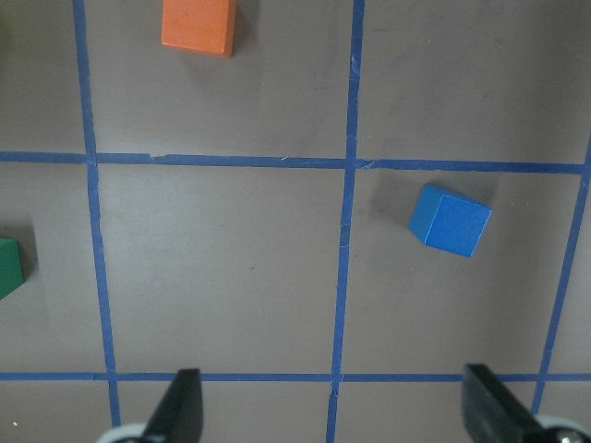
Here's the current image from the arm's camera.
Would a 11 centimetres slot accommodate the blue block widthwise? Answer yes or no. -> Yes.
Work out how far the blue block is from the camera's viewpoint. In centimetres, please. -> Approx. 37.9 centimetres.
